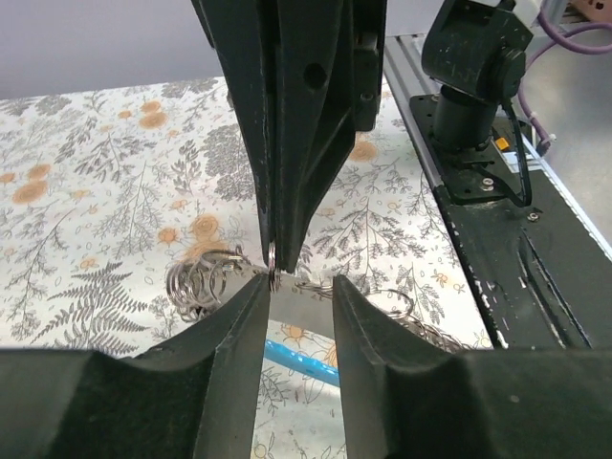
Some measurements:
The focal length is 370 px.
The distance between the lens and the spot at pixel <222, 322> is 0.094 metres.
Between the spot at pixel <121, 135> and the spot at pixel <312, 113>, the one closer to the camera is the spot at pixel <312, 113>.
In the depth comparison of the spot at pixel <78, 76> and the spot at pixel <204, 367>, the closer one is the spot at pixel <204, 367>.
By my estimate, the spot at pixel <273, 392> is 0.272 metres from the camera.
